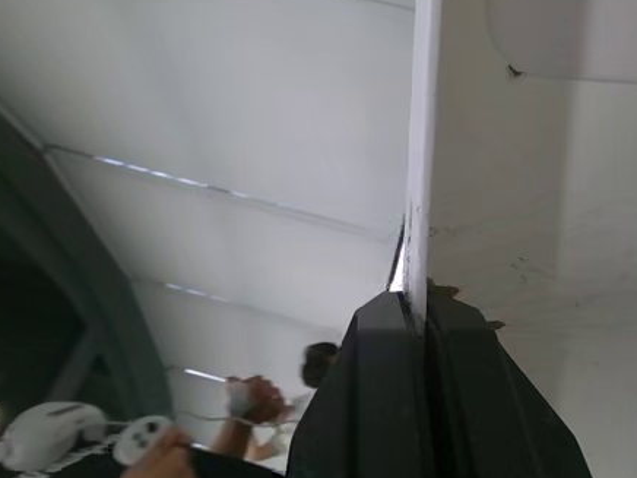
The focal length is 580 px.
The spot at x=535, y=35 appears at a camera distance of 12.0 centimeters.
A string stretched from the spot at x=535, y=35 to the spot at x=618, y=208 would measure 4.0 centimeters.
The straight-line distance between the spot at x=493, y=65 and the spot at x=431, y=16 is 3.1 centimeters.
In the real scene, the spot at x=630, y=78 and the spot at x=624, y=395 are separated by 6.7 centimeters, point to point.
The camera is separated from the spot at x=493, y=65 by 11.9 centimeters.
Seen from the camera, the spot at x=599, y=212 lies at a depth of 11.5 centimeters.
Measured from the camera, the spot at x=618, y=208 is 11.5 centimeters away.
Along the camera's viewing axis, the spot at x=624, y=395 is 11.7 centimeters out.
